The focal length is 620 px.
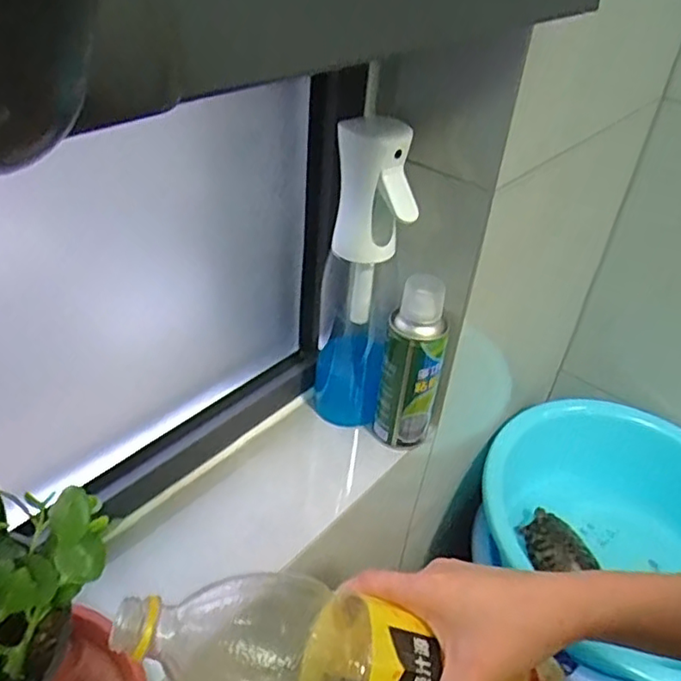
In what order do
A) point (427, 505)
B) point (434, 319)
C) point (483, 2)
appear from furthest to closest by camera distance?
point (427, 505)
point (434, 319)
point (483, 2)

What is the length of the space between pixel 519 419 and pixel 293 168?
47.6 cm

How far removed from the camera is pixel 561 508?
83.5cm

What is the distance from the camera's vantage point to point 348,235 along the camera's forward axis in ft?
1.60

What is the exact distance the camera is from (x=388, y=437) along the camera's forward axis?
56.5cm

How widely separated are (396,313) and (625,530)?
20.88 inches

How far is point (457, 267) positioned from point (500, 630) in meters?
0.28

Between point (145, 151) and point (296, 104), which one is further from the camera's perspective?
point (145, 151)

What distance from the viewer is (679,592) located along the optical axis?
1.104 feet

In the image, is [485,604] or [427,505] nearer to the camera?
[485,604]

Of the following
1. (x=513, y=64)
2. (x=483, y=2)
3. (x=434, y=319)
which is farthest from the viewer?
(x=434, y=319)

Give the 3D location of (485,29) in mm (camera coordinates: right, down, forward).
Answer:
(88, -188, 374)

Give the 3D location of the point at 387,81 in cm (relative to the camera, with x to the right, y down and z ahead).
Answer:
(3.5, -19.5, 46.4)

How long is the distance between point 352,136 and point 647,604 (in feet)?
1.14

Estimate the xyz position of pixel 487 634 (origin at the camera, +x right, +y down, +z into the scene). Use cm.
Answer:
(8.1, 16.1, 33.9)

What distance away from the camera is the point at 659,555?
81.3 centimetres

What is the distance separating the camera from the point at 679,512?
0.81 metres

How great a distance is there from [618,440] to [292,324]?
488 mm

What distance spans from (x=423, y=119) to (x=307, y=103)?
93 millimetres

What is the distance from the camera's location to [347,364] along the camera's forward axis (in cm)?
57.9

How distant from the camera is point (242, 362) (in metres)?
0.66

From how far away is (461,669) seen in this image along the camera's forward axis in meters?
0.33

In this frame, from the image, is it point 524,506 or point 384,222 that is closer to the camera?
point 384,222
